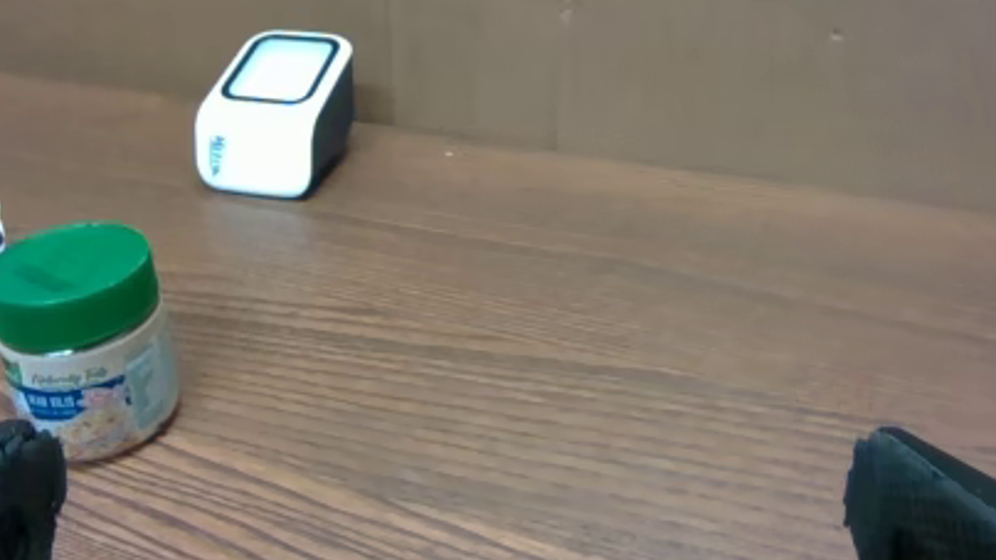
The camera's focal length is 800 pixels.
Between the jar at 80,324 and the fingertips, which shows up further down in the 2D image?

The fingertips

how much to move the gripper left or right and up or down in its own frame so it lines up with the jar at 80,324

Left 15.3 cm, down 11.2 cm

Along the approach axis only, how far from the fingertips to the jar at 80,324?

18.4 cm

